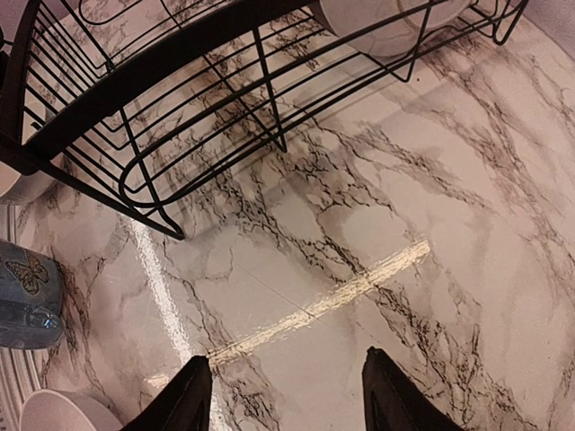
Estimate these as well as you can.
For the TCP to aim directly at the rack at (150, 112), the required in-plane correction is 136 mm left and 52 mm up.
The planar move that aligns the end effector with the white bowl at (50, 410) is 188 mm left and 128 mm down.
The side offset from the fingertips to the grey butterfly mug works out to 211 mm left.
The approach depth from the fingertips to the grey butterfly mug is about 91 mm.
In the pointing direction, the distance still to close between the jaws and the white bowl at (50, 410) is 16 mm.
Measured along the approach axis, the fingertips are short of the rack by 244 mm.
